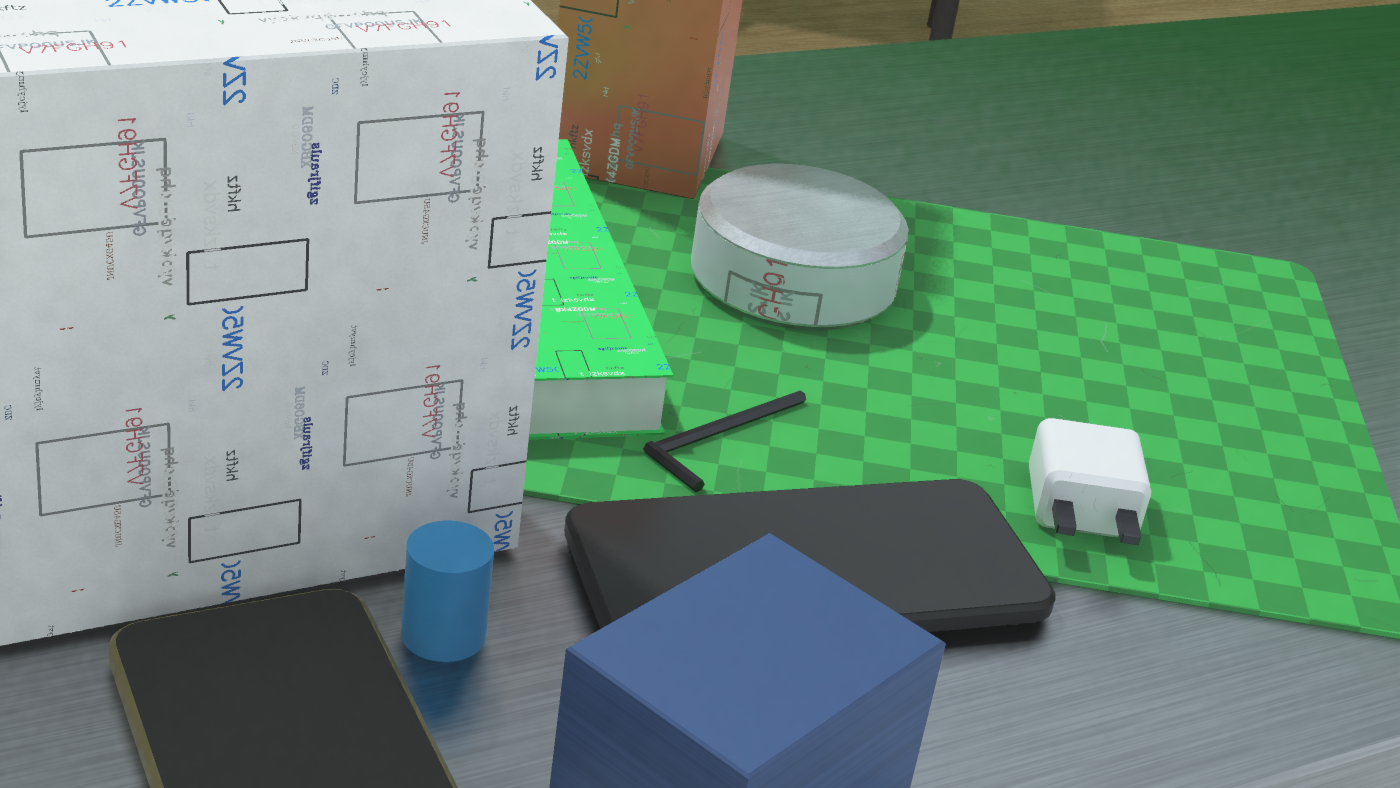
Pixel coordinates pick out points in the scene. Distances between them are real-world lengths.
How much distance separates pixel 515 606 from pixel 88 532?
5.17 inches

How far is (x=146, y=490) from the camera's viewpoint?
57.0cm

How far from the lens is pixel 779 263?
2.536 ft

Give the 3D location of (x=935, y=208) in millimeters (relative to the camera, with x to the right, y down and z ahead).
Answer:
(106, -83, 901)

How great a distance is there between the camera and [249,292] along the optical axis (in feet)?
1.808

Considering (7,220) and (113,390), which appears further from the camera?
(113,390)

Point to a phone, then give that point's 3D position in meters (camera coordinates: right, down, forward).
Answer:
(849,530), at (0.049, 0.045, 0.665)

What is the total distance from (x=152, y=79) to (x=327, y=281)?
8.0 cm

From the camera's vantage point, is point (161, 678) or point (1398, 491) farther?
point (1398, 491)

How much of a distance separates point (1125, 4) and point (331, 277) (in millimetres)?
2750

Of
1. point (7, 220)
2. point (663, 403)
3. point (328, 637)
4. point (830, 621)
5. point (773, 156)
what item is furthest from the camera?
point (773, 156)

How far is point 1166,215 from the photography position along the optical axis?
0.931 metres

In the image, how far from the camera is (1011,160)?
0.961 m

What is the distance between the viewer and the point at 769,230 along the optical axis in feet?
2.571

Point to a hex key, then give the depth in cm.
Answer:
[711, 430], 71.5 cm

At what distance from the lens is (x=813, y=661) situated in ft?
1.730

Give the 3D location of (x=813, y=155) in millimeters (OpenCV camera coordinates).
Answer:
(53, -111, 937)

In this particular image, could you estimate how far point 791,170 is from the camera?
32.78 inches

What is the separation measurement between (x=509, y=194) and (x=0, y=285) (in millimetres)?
141
